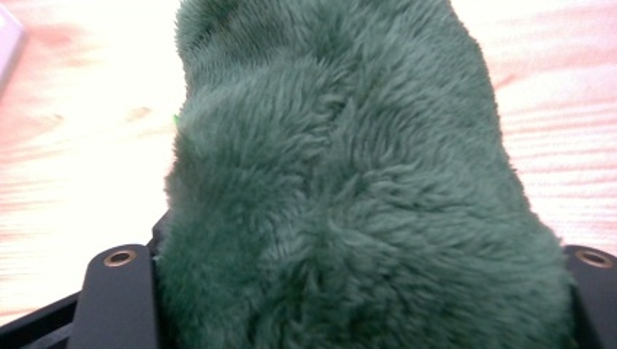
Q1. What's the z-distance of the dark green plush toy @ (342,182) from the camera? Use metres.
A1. about 0.059 metres

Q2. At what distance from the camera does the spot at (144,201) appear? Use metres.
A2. about 0.142 metres

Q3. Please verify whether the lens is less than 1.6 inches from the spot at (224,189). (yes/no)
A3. no

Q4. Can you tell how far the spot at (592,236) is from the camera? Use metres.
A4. about 0.116 metres

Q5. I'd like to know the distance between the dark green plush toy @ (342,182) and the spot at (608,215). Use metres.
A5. about 0.123 metres

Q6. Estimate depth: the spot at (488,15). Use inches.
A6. about 6.7 inches

